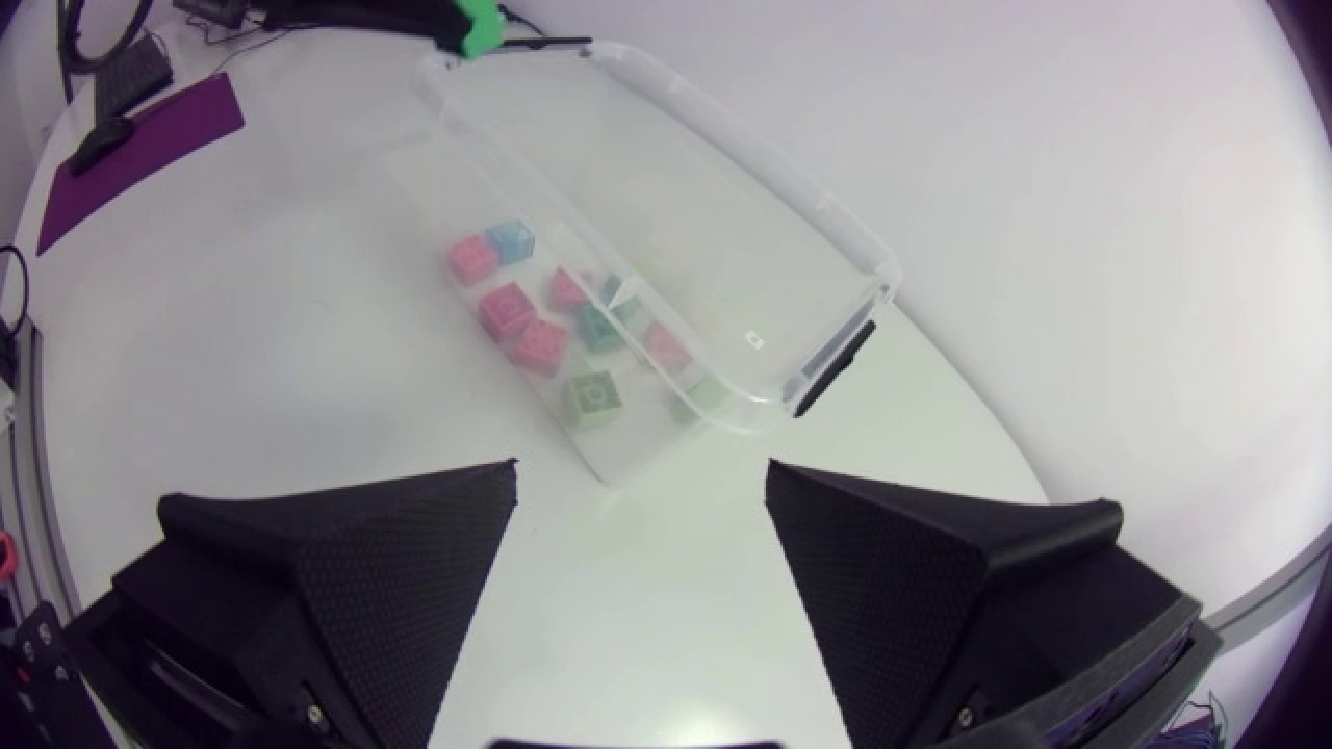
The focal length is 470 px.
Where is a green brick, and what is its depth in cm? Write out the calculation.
Pixel: (590, 388)
Endpoints: (565, 403), (617, 396)
Apparent span = sqrt((617 - 565)^2 + (403 - 396)^2) = 52 px
Actual span ≈ 3.8 cm
Distance from the camera = focal length * actual span / apparent span = 470 * 3.8 / 52 = 34.3 cm
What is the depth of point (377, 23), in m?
0.15
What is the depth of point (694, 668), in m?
0.25
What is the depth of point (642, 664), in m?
0.24
